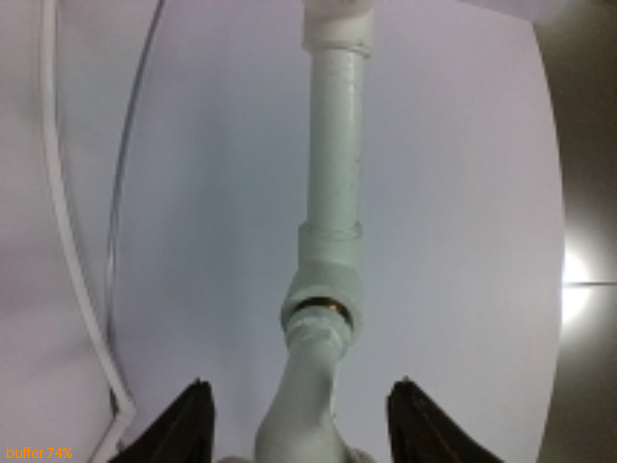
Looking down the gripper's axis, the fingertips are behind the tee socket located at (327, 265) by 0.07 m.
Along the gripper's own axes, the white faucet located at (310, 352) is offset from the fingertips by 0.00 m to the right, 0.00 m up and 0.02 m forward.
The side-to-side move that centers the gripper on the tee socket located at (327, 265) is 0.01 m to the right.
